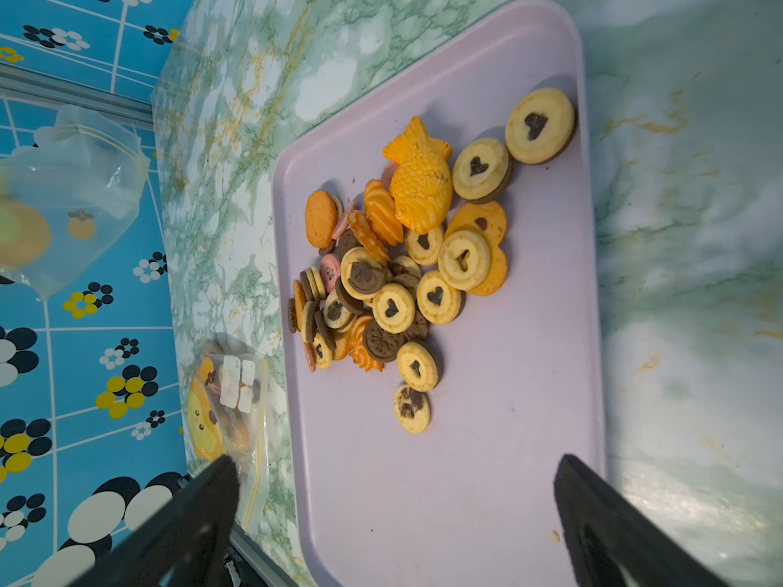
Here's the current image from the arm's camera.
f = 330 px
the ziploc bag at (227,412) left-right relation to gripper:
left
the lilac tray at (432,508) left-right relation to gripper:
right
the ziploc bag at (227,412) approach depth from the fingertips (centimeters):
22.7
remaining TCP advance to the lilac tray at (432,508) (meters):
0.070
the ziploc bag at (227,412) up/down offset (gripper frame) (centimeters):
21.5 down
